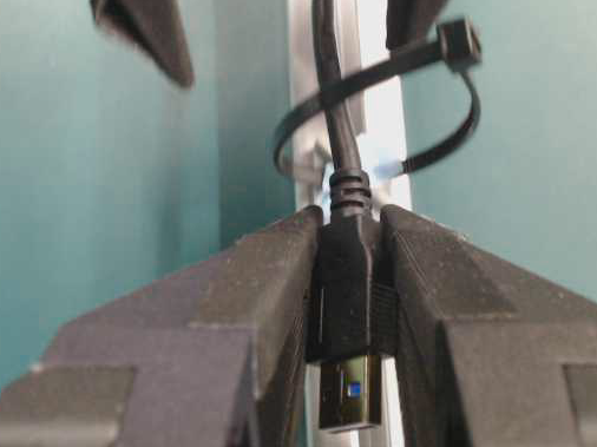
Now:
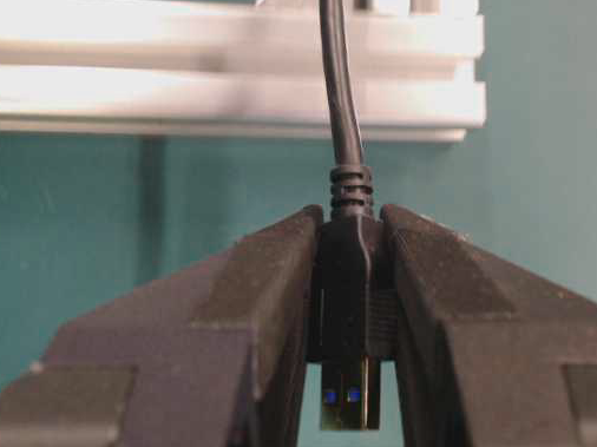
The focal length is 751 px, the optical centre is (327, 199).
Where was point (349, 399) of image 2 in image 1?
moved
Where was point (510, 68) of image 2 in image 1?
out of view
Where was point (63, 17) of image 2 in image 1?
out of view
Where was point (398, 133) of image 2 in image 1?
out of view
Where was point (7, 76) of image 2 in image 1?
out of view
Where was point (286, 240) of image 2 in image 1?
on the gripper
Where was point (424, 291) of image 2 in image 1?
on the gripper
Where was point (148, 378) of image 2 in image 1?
on the gripper
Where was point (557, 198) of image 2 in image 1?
out of view
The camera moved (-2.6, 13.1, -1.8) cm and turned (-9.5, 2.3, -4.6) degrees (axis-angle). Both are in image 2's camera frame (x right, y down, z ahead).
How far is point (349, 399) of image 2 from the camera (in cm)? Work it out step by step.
Same point in image 1: it moved, so can't triangulate
Depth by eye ≈ 13.6 cm
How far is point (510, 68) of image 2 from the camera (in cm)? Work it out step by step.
Same point in image 1: out of view, so can't triangulate
Depth by eye ≈ 22.7 cm
